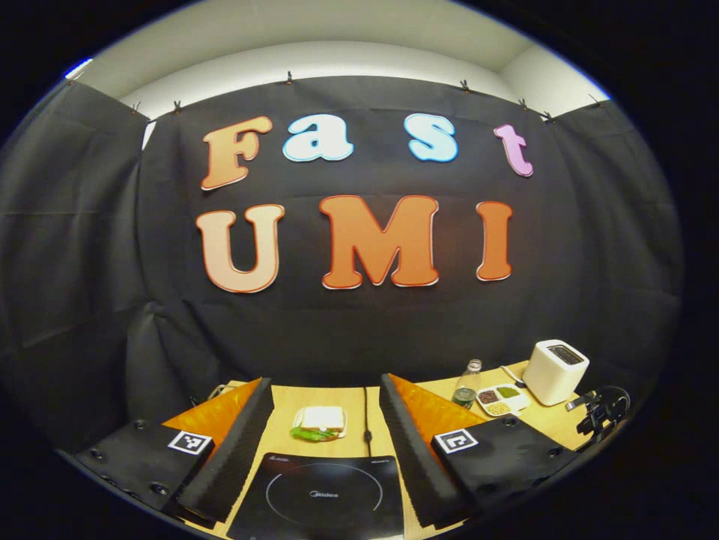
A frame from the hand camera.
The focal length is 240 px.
- the spot at pixel (211, 282) depth: 0.696m
- shallower of the spot at pixel (437, 418) and the spot at pixel (214, 121): The spot at pixel (437, 418)
- distance between the spot at pixel (437, 418) and the spot at pixel (432, 294): 0.663m
- depth reading for the spot at pixel (143, 244): 0.593m
- the spot at pixel (395, 187) depth estimate: 0.681m
